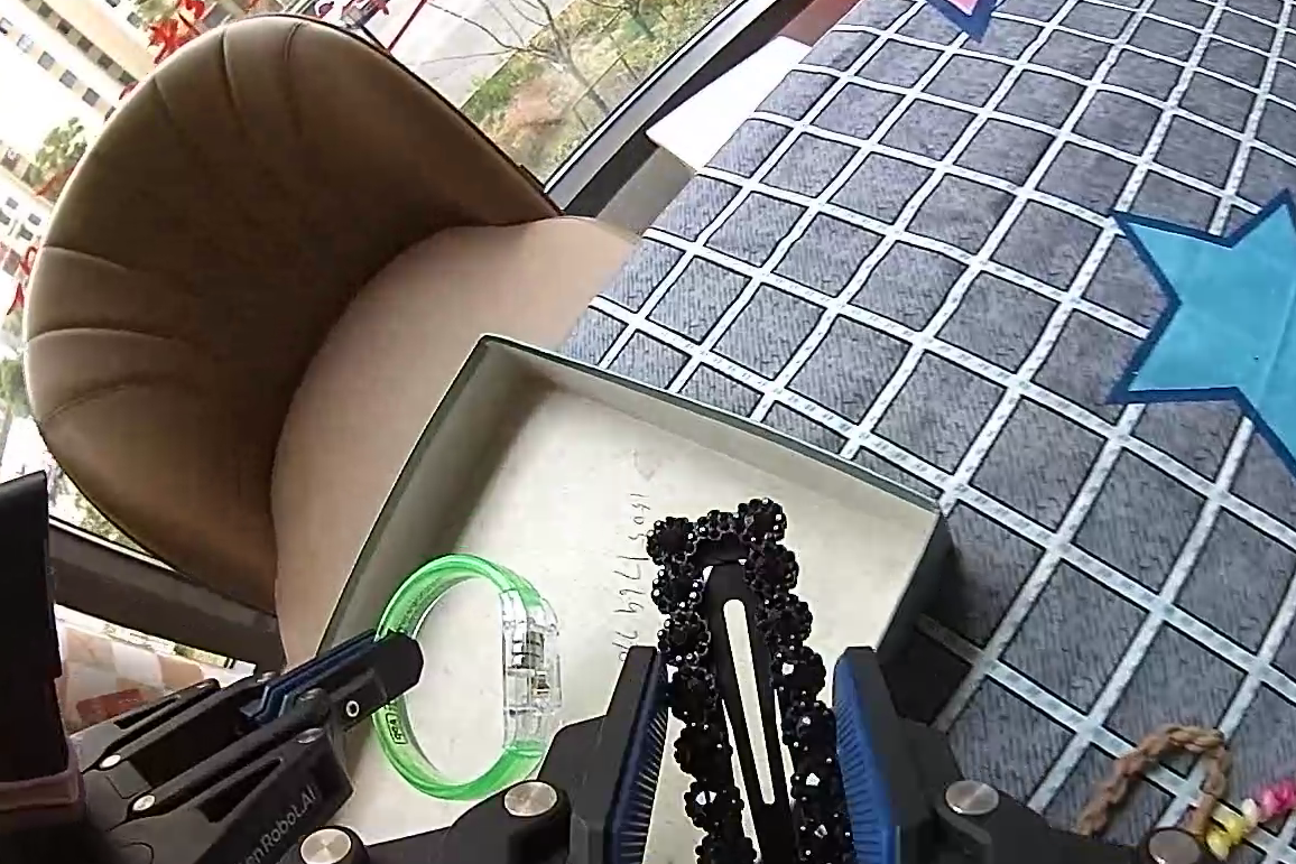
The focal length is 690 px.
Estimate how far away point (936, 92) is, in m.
0.287
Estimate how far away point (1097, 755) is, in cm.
17.6
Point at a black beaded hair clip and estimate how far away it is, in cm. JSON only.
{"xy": [723, 559], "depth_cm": 13.9}
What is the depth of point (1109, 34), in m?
0.263
